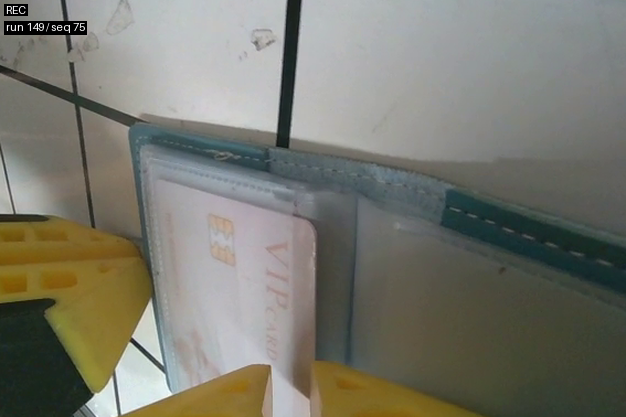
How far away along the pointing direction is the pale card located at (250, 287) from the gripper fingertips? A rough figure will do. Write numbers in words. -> Two centimetres.
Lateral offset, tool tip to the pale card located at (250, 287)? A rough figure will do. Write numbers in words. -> Left: one centimetre.
